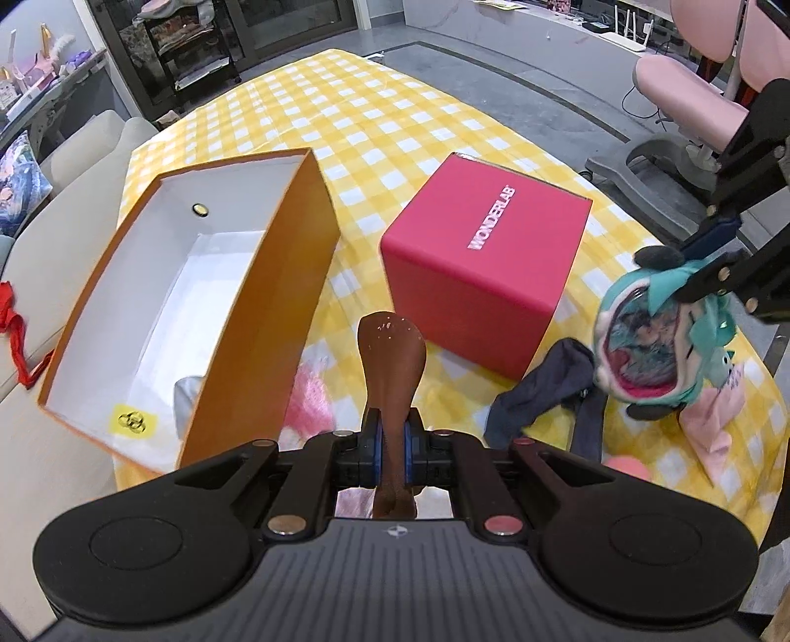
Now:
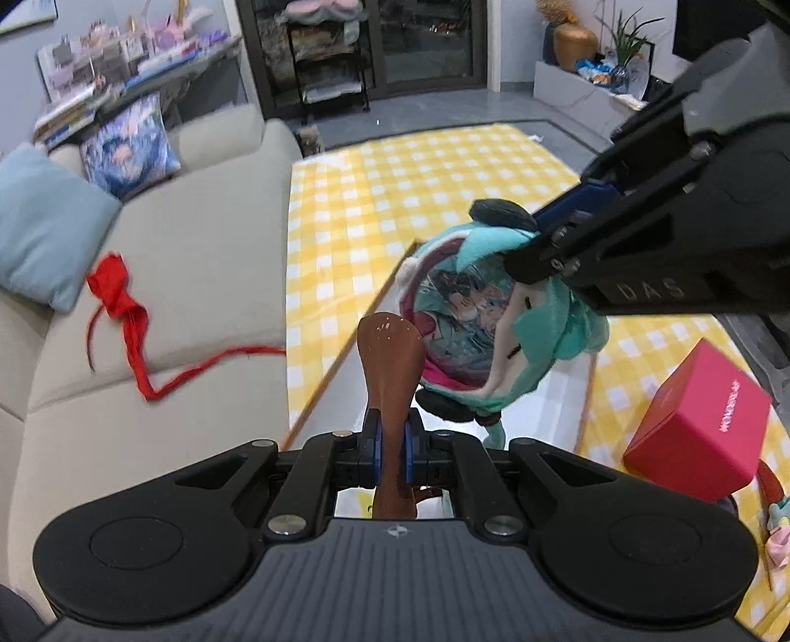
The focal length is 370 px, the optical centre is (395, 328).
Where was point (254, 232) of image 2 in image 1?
[96, 222]
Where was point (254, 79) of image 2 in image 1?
[126, 84]
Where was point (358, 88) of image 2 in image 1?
[225, 62]
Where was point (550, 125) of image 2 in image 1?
[421, 46]
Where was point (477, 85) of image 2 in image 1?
[347, 28]
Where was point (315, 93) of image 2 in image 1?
[187, 79]
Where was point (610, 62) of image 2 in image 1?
out of view
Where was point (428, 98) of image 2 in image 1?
[299, 52]
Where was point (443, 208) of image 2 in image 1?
[241, 141]
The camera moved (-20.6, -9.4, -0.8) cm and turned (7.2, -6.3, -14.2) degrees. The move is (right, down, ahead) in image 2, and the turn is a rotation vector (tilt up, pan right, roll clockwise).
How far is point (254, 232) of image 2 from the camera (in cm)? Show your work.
Same point in image 1: (96, 222)
Lens distortion: too large to triangulate
Estimated depth ≈ 61.5 cm
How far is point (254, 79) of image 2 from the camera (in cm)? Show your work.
Same point in image 1: (126, 84)
Lens distortion: too large to triangulate
Estimated depth ≈ 180.1 cm
